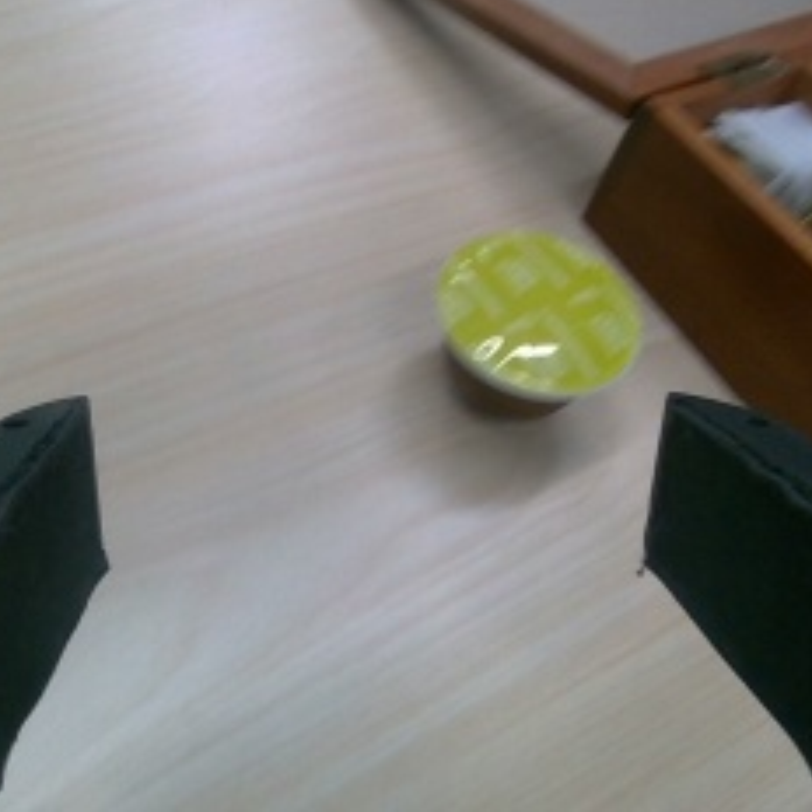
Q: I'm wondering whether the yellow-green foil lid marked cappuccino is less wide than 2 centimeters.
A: no
